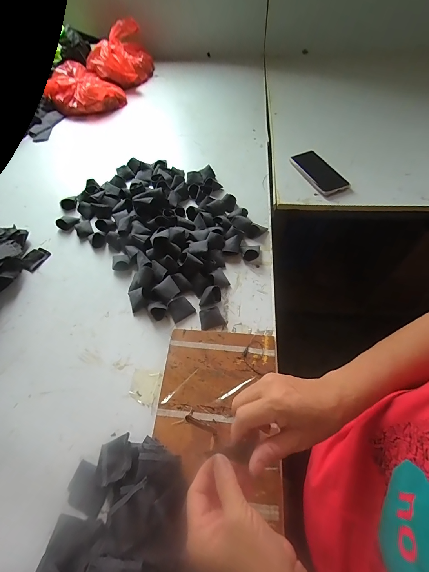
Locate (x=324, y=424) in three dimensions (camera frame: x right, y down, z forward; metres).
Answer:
(0.102, 0.128, 0.250)

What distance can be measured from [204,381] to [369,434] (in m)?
0.229

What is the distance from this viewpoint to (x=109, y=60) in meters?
0.915

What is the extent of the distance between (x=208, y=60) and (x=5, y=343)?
4.039 ft

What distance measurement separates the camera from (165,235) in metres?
0.523

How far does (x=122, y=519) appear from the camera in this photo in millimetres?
312

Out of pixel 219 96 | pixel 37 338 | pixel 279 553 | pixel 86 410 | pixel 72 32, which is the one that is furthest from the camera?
pixel 72 32

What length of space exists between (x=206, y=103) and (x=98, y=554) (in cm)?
101.6

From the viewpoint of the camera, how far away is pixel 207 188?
637mm

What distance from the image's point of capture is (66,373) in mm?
450

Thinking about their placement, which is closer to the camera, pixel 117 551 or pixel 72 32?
pixel 117 551

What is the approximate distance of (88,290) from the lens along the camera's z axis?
0.542 meters

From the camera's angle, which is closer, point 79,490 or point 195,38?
point 79,490

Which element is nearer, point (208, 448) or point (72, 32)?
point (208, 448)

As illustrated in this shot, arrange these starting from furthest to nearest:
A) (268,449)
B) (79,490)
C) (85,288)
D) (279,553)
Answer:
(85,288) → (79,490) → (268,449) → (279,553)

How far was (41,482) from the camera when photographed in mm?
373

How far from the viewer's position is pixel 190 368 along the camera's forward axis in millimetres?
436

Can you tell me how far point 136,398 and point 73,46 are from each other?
1.196m

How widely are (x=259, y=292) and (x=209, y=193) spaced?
0.894ft

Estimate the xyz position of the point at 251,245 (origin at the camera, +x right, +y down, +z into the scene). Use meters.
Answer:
(0.078, -0.086, 0.570)

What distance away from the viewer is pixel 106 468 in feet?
1.194

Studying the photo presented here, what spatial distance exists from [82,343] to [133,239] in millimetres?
224

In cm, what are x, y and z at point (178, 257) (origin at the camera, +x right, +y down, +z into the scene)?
(-7.1, -5.6, 53.5)
